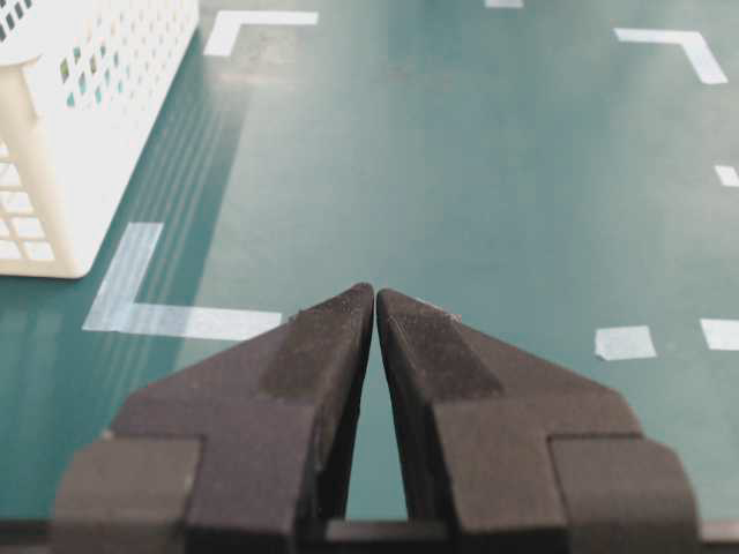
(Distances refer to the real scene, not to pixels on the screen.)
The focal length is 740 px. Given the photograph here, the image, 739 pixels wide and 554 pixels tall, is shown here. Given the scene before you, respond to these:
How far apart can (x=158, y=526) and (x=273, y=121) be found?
393 millimetres

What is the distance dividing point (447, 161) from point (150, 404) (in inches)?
14.08

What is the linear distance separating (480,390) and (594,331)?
0.26m

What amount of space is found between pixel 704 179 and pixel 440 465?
39.5 centimetres

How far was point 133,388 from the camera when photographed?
307mm

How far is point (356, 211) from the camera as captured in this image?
38.9 centimetres

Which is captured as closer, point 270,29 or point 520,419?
point 520,419

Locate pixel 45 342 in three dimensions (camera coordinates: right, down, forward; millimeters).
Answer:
(-137, 31, 321)

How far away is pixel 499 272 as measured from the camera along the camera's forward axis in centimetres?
36.0

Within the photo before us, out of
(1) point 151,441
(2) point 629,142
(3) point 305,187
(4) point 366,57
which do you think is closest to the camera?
(1) point 151,441

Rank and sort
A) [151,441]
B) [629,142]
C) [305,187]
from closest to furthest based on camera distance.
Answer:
[151,441], [305,187], [629,142]

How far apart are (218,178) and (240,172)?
1.3 cm

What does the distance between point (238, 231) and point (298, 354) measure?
279 millimetres

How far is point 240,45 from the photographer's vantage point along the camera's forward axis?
1.656 feet

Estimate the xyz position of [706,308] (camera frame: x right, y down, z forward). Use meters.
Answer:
(0.166, 0.017, 0.348)

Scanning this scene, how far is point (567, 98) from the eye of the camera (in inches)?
18.55

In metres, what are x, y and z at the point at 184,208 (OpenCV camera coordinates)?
(-0.091, -0.034, 0.386)

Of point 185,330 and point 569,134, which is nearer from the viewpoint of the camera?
point 185,330

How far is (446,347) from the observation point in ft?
0.35

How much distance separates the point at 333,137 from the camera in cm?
43.3

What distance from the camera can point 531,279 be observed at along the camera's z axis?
35.8cm

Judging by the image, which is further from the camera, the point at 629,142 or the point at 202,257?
the point at 629,142

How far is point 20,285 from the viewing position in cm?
34.4
